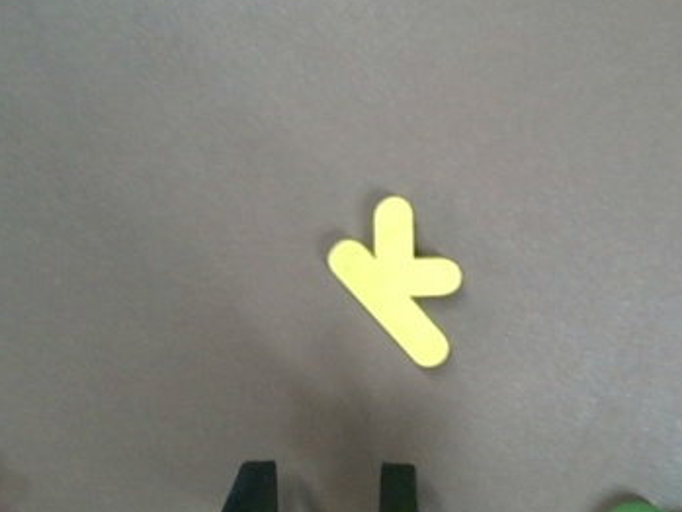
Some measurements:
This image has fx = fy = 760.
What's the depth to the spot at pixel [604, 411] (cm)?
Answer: 16.9
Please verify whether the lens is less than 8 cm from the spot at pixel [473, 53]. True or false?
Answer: false
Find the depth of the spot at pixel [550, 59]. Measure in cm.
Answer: 16.5
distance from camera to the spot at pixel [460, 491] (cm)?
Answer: 17.1
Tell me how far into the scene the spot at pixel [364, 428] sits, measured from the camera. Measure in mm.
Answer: 171
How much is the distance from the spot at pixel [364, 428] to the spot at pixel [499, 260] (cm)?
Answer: 4.8
